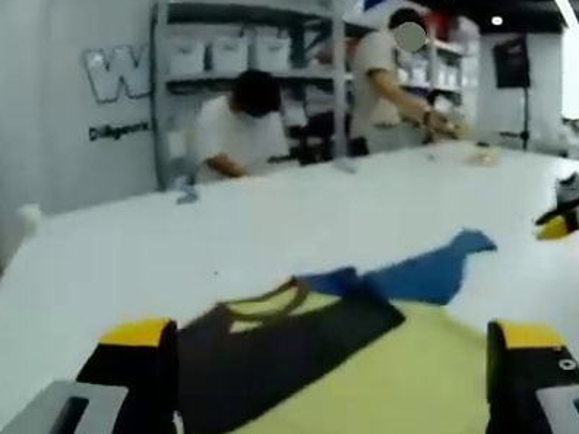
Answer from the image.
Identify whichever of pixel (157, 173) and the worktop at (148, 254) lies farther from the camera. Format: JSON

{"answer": "pixel (157, 173)"}

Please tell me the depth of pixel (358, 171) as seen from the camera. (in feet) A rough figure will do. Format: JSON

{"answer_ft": 4}

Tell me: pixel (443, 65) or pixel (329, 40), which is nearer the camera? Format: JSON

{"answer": "pixel (329, 40)"}

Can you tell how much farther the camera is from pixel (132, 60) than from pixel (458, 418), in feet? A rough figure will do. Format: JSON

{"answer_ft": 6}

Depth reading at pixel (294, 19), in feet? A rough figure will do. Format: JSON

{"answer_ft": 8}

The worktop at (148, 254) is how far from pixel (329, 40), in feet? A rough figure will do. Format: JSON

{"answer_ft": 10}

